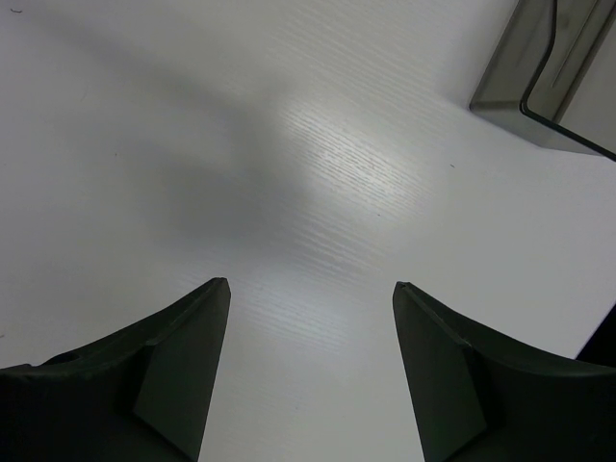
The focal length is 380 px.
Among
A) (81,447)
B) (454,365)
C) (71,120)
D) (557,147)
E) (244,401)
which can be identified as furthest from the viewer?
(244,401)

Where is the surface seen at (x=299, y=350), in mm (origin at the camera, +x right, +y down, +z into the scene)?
(-12, 91, 301)

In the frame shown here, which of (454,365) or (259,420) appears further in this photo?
(259,420)

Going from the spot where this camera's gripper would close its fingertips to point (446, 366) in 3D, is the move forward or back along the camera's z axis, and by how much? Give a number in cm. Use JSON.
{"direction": "back", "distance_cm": 5.9}

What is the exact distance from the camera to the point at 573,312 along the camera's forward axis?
1.075 ft

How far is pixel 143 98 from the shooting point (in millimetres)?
233

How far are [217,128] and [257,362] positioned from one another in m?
0.179

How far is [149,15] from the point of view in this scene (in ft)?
0.725

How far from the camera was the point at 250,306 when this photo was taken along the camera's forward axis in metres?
0.284

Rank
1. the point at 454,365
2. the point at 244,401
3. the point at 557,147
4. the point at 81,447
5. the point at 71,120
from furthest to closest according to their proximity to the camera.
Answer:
the point at 244,401 > the point at 557,147 > the point at 71,120 > the point at 454,365 > the point at 81,447

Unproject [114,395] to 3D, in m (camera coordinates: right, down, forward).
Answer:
(-0.035, 0.028, 0.065)

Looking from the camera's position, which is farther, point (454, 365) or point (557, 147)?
point (557, 147)

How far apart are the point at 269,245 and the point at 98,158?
12.4 centimetres

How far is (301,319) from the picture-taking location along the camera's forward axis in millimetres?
293

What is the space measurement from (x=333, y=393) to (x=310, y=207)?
0.528ft

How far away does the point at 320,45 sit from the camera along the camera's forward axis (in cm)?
23.8

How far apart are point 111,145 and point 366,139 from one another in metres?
0.166

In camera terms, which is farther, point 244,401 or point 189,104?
point 244,401

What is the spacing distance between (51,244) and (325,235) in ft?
0.610

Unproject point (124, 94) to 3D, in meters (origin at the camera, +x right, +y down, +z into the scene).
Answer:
(-0.117, -0.087, 0.231)

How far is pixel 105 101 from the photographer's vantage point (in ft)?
0.756

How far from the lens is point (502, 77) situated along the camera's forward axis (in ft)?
0.771

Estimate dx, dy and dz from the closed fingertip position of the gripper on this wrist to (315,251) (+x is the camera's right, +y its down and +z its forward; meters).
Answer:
(0.003, -0.010, 0.129)

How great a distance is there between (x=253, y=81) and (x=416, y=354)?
0.195 meters

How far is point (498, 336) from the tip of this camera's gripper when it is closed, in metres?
0.075

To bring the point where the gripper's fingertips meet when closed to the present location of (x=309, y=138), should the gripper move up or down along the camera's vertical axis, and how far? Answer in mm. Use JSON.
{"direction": "up", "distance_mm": 87}

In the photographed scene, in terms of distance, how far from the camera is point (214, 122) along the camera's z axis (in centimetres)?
24.3
